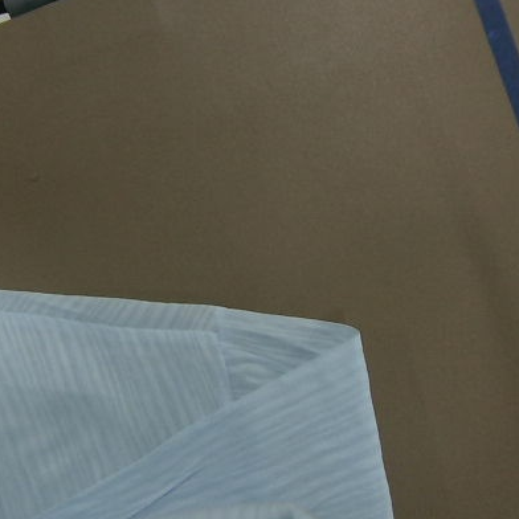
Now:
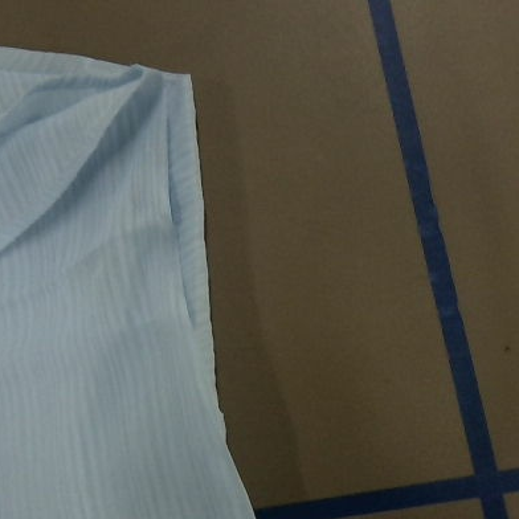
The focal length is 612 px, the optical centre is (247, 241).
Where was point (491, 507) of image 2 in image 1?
out of view
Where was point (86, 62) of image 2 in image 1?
[218, 312]
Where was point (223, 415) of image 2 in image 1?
out of view
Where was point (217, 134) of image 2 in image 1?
[390, 395]
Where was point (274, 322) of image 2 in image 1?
out of view
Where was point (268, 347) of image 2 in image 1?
out of view
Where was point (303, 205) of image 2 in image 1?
[509, 482]
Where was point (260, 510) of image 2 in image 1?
out of view
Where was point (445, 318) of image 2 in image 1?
out of view
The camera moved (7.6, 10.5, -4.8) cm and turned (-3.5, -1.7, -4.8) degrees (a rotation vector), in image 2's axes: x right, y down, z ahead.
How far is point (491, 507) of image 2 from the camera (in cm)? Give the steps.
In image 1: out of view, so can't triangulate
Depth ≈ 26.7 cm
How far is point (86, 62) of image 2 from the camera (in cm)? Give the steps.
In image 1: (218, 312)
Lens distortion: small
With the camera's turn undone = (218, 312) rotated by (3.5, 1.7, 4.8) degrees = (232, 272)
Shift in y = 272 - 62 = 210 px
Pixels from centre = 272 - 241 = 31 px
Depth = (focal length · move down - pixels from centre · move ahead) / shift = (612 · 10.5 - 31 · (-4.8)) / 210 = (6426 - (-148.8)) / 210 = 6574.8 / 210 = 31.3 cm
